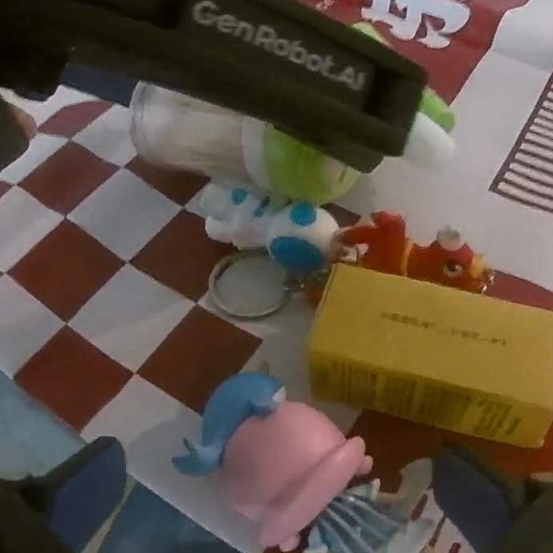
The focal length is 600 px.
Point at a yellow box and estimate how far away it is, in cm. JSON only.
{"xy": [465, 363], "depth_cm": 15.3}
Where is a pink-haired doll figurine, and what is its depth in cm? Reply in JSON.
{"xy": [287, 468], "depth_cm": 14.3}
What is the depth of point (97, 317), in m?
0.202
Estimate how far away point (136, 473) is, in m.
0.172
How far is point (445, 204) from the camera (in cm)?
23.0
